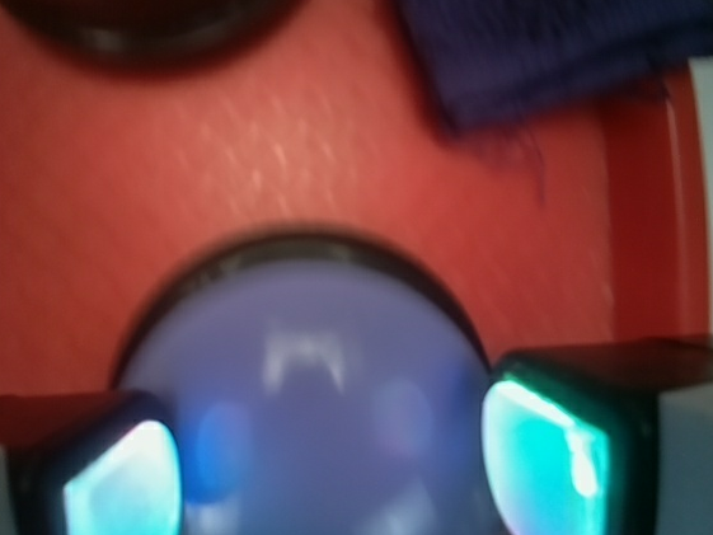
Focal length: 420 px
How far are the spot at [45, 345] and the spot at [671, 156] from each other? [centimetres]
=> 15.4 cm
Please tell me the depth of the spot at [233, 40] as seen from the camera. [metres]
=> 0.096 m
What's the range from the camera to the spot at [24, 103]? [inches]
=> 3.4 in
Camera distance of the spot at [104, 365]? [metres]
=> 0.091 m
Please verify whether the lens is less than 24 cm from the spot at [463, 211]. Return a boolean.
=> true
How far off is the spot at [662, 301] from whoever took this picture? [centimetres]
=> 10.4 cm
